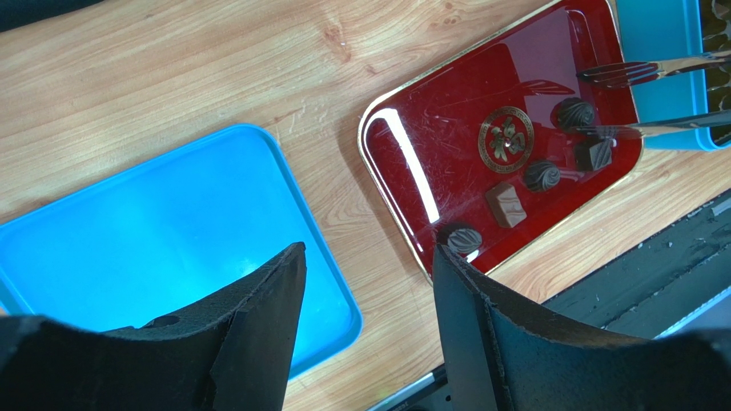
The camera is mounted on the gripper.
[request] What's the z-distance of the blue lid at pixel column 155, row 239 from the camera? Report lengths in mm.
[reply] 244 millimetres.
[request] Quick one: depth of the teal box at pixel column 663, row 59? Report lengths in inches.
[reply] 12.0 inches.
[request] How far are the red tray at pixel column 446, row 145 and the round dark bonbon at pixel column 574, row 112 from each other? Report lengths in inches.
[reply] 4.7 inches.
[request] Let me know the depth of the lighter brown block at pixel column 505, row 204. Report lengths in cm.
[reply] 30.5 centimetres.
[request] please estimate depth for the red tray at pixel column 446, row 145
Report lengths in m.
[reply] 0.294 metres.
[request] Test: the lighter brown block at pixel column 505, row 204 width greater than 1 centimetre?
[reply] Yes.
